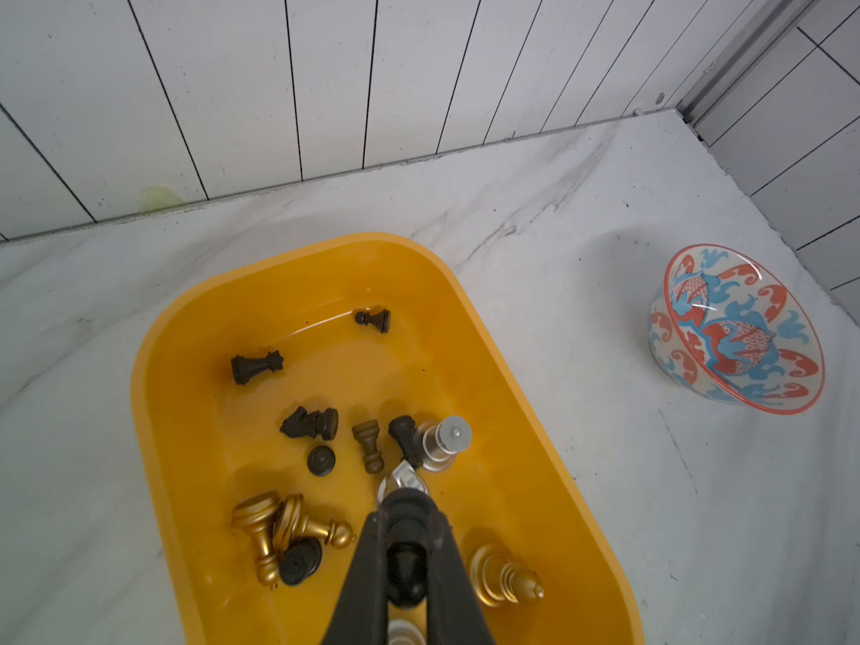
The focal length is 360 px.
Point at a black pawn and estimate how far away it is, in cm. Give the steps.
Location: (249, 368)
Opposite edges: (233, 371), (282, 364)
Apparent size = √((282 - 233)² + (371 - 364)²) = 49 px
True size ≈ 2.8 cm
Depth = focal length × true size / apparent size = 360 × 2.8 / 49 = 20.6 cm
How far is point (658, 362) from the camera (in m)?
0.286
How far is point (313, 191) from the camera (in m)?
0.286
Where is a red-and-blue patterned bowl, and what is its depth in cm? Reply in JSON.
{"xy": [732, 337], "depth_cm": 29.0}
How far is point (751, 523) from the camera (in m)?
0.251
